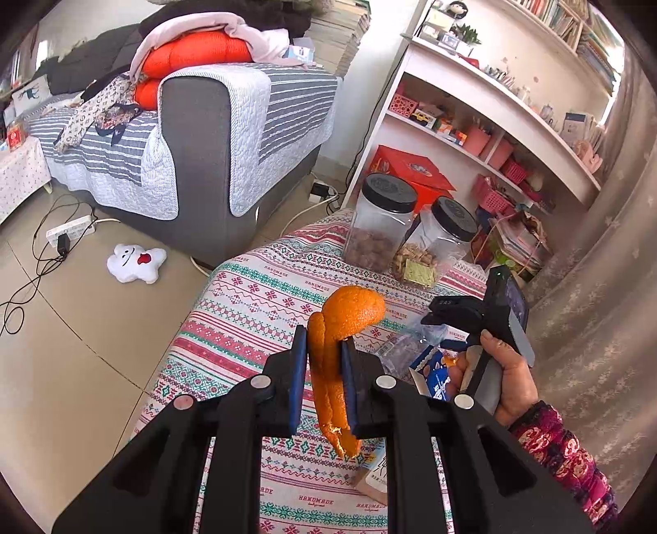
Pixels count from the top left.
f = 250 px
How much distance separates the camera from the spot at pixel x=204, y=211, in mm? Reply in plain English.
The spot at pixel x=204, y=211 sits about 501 mm away.
Which object, the spot at pixel x=384, y=263 or the spot at pixel x=185, y=375, has more distance to the camera? Reply in plain English.
That would be the spot at pixel x=384, y=263.
From this vantage point, how far off is the spot at pixel x=358, y=275, in mm? Reply in plain English.
About 453 mm from the camera.
Depth reading at the spot at pixel x=368, y=208, in mm? Reply in plain English.
Approximately 379 mm.
what is distance of the spot at pixel x=281, y=477 to the camera
Measure in mm. Reply in plain English.
It's about 212 mm away.
